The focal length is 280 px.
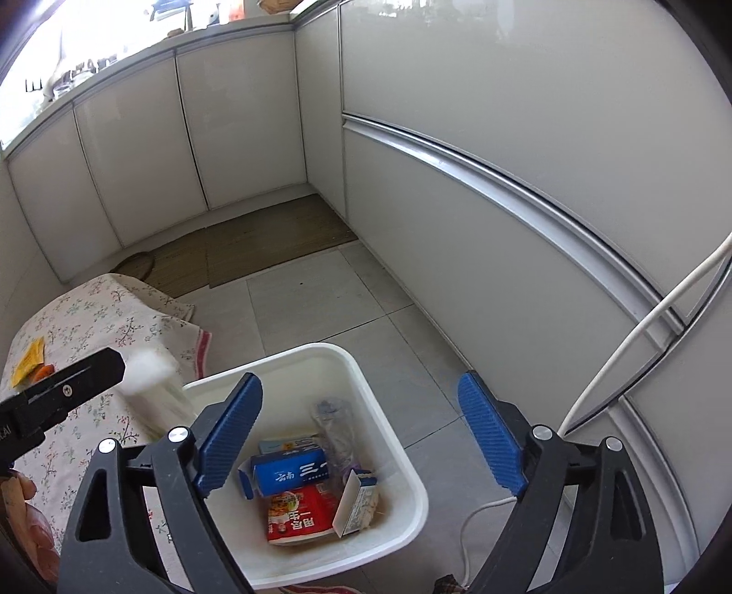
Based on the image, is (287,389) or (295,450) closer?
(287,389)

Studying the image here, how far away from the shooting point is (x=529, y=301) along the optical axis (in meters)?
0.301

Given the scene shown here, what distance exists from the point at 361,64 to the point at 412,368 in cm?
63.5

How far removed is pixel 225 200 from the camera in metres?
0.925

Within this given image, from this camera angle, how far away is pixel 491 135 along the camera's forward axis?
0.846 ft

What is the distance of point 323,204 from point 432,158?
0.734 meters

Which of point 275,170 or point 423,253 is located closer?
point 423,253

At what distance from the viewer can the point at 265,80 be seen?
0.680m

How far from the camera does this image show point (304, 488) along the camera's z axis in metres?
0.340

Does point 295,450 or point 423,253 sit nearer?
point 295,450

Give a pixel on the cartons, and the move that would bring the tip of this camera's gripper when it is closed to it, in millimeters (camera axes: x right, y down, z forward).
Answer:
(297, 521), offset (-90, 267, 167)

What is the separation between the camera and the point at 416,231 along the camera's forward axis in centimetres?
48.9

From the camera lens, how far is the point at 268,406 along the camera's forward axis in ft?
1.041

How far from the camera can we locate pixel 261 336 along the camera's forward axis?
631 mm

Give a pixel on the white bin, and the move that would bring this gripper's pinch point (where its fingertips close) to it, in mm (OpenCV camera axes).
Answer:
[402, 461], offset (34, 98, 81)

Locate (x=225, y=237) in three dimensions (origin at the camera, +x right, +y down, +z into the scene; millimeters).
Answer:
(-489, -232, 917)

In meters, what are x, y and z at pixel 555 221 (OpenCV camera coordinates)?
(0.199, -0.083, 0.231)

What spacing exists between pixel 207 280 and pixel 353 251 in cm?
45.7

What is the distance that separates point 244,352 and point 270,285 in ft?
0.719
